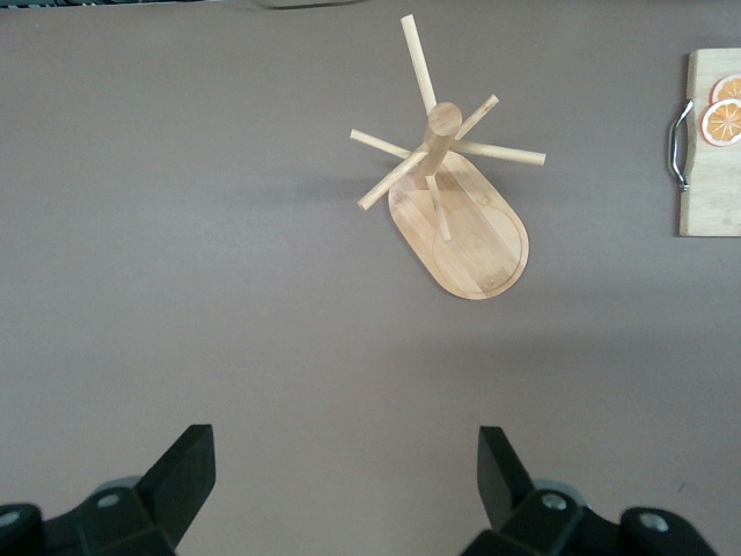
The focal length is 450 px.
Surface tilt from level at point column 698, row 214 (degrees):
3
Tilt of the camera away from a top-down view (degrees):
4
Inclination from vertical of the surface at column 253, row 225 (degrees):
90
